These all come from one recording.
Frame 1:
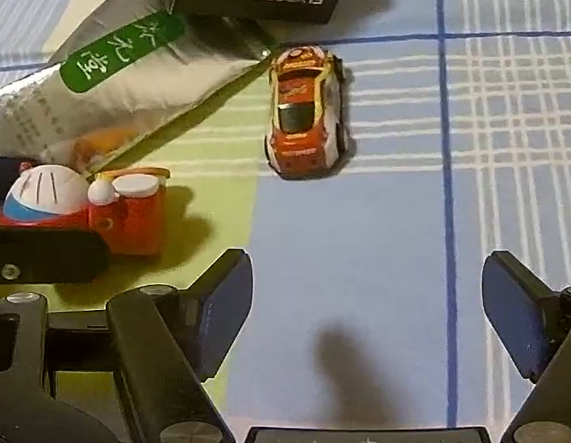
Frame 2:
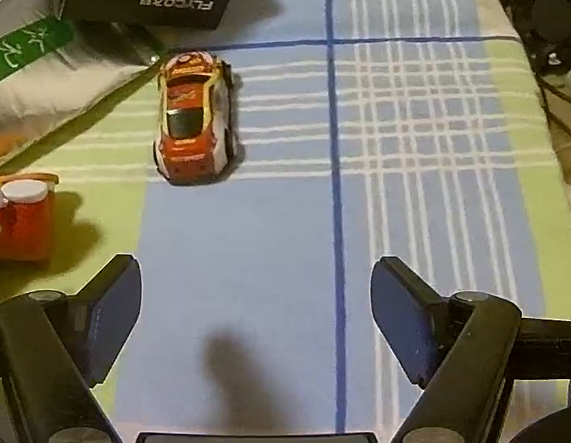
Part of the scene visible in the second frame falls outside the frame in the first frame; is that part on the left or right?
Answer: right
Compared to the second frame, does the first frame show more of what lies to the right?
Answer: no
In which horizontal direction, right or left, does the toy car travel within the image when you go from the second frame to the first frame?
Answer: right
